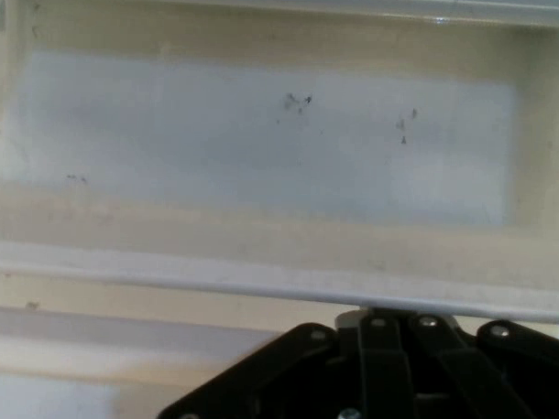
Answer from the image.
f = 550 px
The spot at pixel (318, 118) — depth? Close to 36.5 cm.
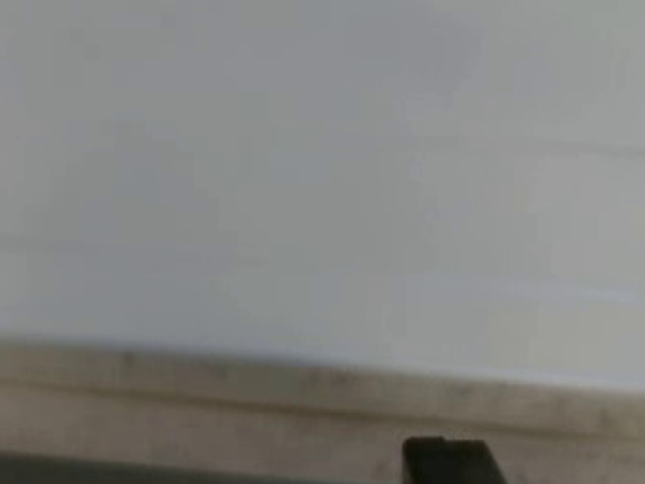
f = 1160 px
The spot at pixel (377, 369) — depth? Close to 22.2 cm.
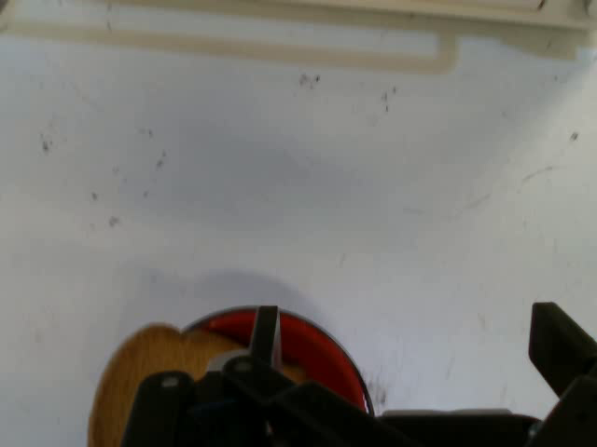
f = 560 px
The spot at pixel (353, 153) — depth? Close to 48.2 cm.
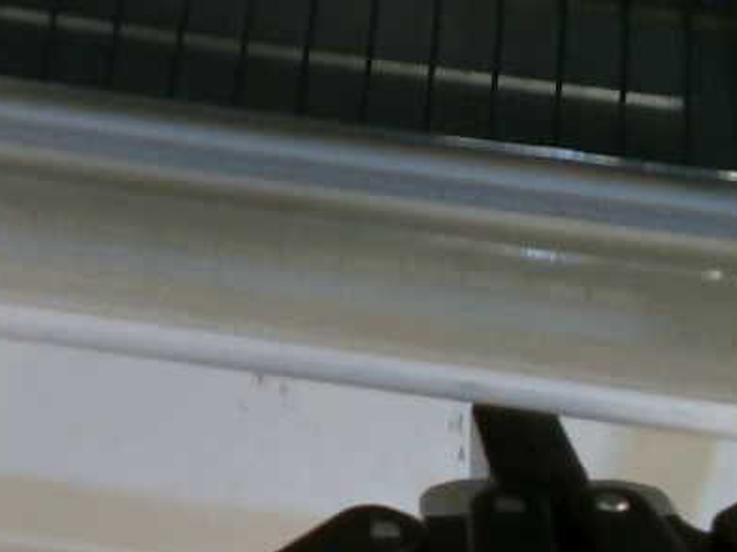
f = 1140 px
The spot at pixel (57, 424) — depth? Close to 41.2 cm.
